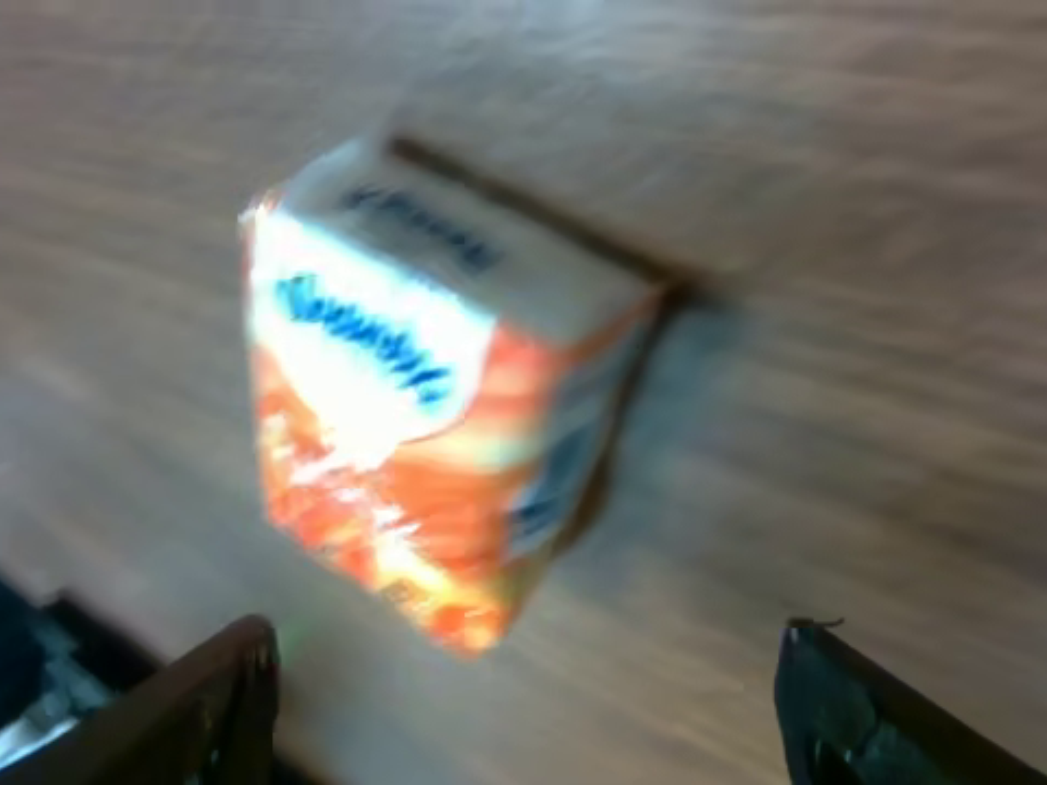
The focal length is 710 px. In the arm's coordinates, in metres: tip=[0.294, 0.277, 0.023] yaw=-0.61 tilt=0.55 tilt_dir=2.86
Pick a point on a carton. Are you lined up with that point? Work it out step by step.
Carton: at (437, 445)
Going straight down, the gripper lands at: (632, 497)
Gap right in the image ~ -0.017 m
Gap up in the image ~ 0.023 m
Image right, in the arm's axes = (cos(yaw), sin(yaw)) = (cos(-0.61), sin(-0.61)) = (0.820, -0.573)
Image up, in the arm's axes = (-sin(yaw), cos(yaw)) = (0.573, 0.820)
Move = gap right * image right + gap up * image up = -0.017 * (0.820, -0.573) + 0.023 * (0.573, 0.820) = (-0.001, 0.029) m
New position = tip + move = (0.294, 0.277) + (-0.001, 0.029) = (0.293, 0.306) m
Length of the move = sqrt((-0.001)**2 + 0.029**2) = 0.029 m
Lined up (within 0.02 m)? 0.029 >= 0.02, so no
